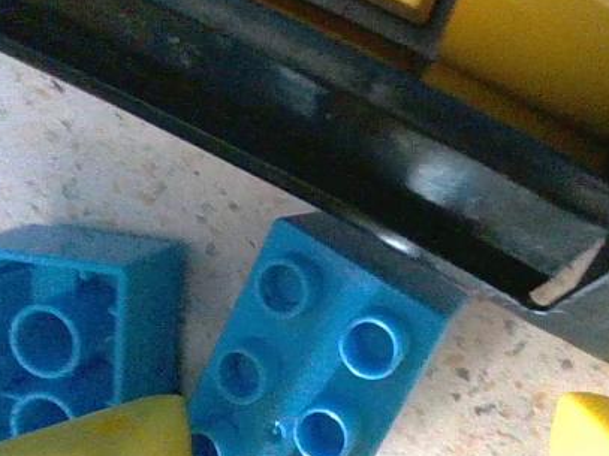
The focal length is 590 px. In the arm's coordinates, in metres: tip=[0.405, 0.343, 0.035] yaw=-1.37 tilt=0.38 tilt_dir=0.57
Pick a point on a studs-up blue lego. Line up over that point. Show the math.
Studs-up blue lego: at (314, 387)
Where the gripper would land: (372, 417)
Gap right in the picture ≈ -0.010 m
Gap up in the picture ≈ 0.004 m
Picture right, in the arm's axes = (cos(yaw), sin(yaw)) = (cos(-1.37), sin(-1.37)) = (0.199, -0.980)
Picture up, in the arm's axes = (-sin(yaw), cos(yaw)) = (0.980, 0.199)
Move = gap right × picture right + gap up × picture up = -0.010 × (0.199, -0.980) + 0.004 × (0.980, 0.199) = (0.002, 0.011) m
New position = tip + move = (0.405, 0.343) + (0.002, 0.011) = (0.407, 0.354) m
Distance to move = √(0.002² + 0.011²) = 0.011 m
Lined up before the move (within 0.02 m)? 0.011 < 0.02, so yes
